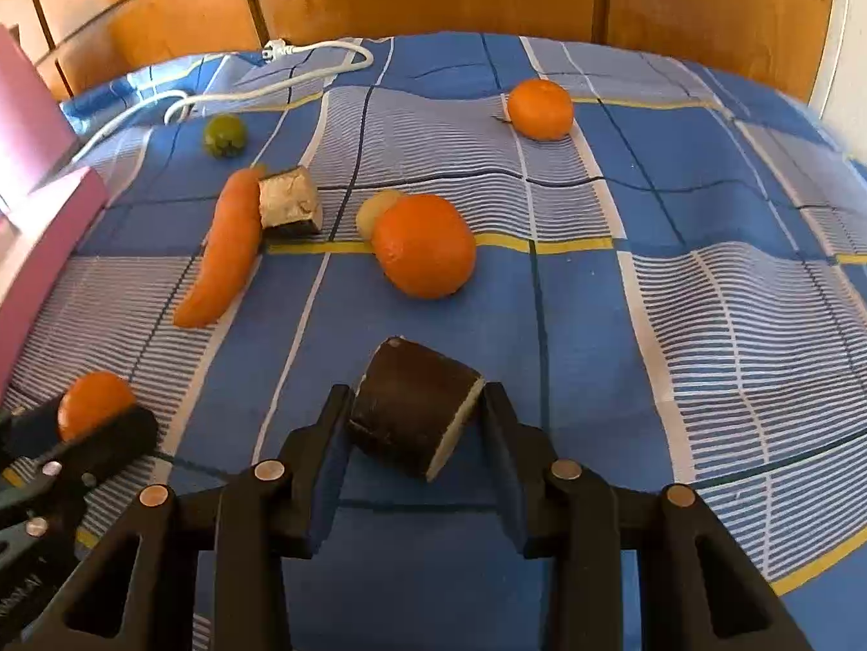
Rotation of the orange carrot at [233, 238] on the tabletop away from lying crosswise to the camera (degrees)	89
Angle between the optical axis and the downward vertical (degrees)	32
